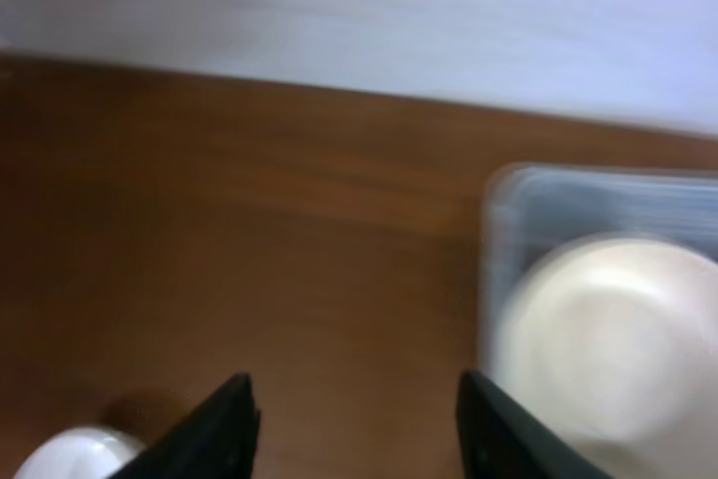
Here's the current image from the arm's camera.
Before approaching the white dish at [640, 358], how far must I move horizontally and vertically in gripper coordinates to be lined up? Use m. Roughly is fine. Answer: 0.24 meters right / 0.18 meters down
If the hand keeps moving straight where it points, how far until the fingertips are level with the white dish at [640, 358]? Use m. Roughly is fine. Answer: 0.21 meters
